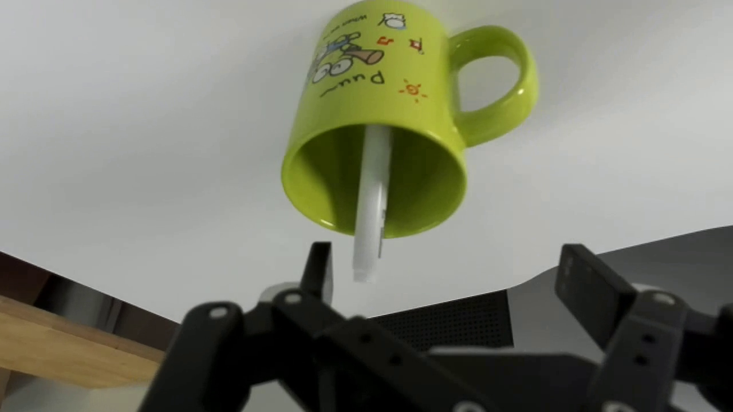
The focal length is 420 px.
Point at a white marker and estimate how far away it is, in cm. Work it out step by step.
Position in the image: (372, 206)
Endpoints: (358, 202), (386, 205)
Span in pixels = √((386 - 358)² + (205 - 202)²) = 28 px
Real span ≈ 1.4 cm
Depth = focal length × real span / span in pixels = 420 × 1.4 / 28 = 21.0 cm
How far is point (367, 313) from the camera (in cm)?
56.3
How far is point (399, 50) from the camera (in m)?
0.193
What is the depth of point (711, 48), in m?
0.230
